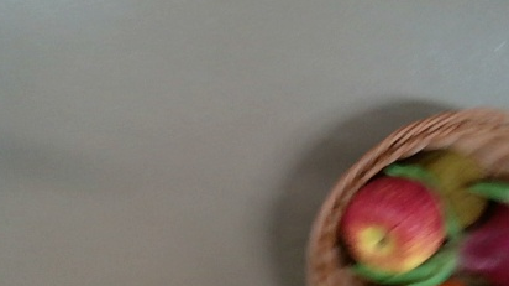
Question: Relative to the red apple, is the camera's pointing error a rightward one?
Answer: no

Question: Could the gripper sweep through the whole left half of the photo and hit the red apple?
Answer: no

